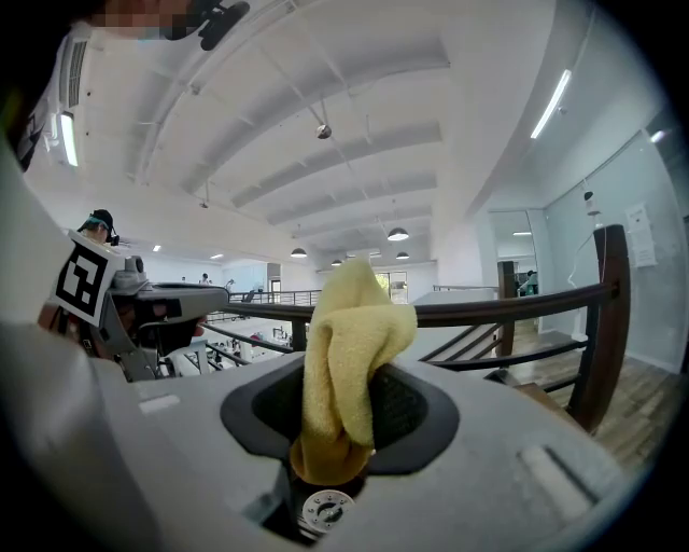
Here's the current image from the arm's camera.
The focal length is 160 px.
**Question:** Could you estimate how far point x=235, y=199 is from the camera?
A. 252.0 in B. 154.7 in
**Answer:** B

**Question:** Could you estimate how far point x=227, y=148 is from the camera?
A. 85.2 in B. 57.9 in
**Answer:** A

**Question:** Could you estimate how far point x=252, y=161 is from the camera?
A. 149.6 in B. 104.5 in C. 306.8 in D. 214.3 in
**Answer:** B

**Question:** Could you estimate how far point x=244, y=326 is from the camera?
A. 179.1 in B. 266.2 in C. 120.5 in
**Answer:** A

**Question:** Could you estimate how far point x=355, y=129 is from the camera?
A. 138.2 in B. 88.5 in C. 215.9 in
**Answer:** B

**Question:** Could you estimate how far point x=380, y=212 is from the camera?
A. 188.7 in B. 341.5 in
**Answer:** A

